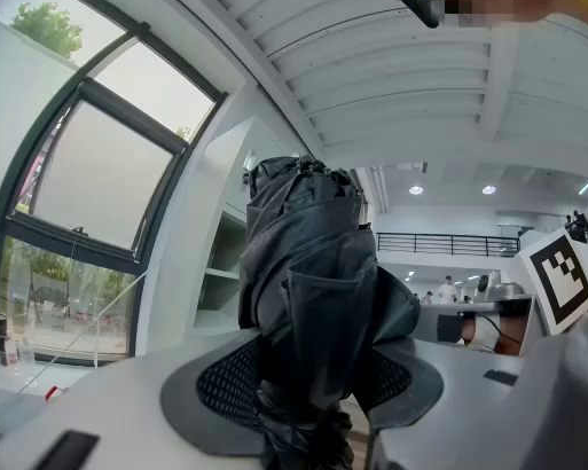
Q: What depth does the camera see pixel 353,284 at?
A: Roughly 7.6 cm from the viewpoint.
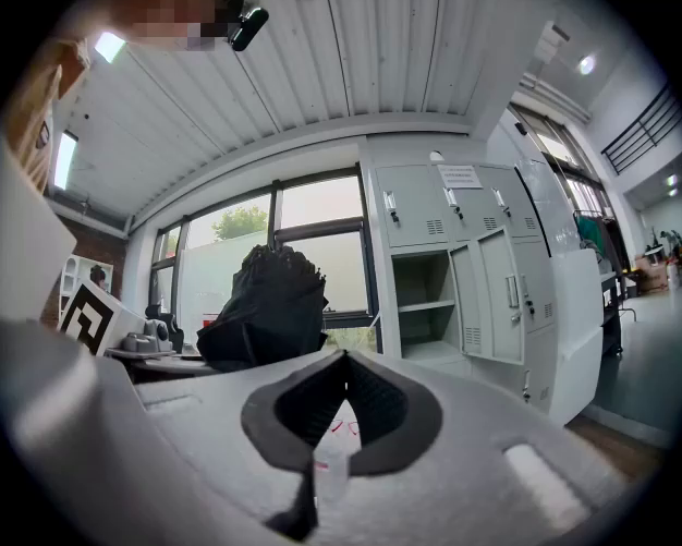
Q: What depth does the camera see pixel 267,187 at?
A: Roughly 178.9 cm from the viewpoint.
